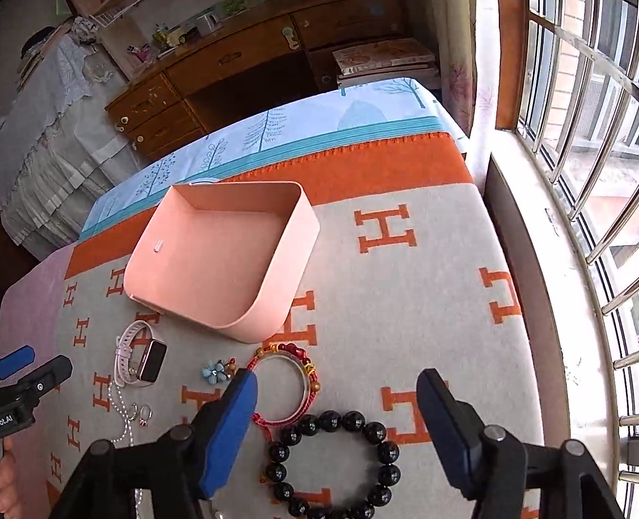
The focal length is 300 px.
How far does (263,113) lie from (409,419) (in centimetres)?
44.1

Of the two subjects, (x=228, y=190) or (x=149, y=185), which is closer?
(x=228, y=190)

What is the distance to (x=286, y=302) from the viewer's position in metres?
0.23

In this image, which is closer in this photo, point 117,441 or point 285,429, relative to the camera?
point 285,429

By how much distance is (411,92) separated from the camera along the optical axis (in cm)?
33.9

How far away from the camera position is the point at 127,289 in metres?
0.25

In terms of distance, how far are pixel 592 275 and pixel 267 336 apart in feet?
2.14

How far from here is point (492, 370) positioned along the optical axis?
0.530 feet

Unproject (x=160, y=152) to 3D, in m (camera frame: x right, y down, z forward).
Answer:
(-0.724, -0.509, 1.163)

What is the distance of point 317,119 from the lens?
0.36 m

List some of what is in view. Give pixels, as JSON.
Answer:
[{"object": "black bead bracelet", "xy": [334, 469]}]

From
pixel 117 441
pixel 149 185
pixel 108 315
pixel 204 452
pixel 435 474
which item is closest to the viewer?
pixel 204 452

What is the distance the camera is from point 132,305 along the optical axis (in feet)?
1.00

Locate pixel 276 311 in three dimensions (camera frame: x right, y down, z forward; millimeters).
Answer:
(-32, 38, 218)

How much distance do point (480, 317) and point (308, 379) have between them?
12.8cm

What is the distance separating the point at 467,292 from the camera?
0.635ft

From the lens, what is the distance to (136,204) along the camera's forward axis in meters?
0.42

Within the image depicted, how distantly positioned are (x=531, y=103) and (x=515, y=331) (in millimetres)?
809
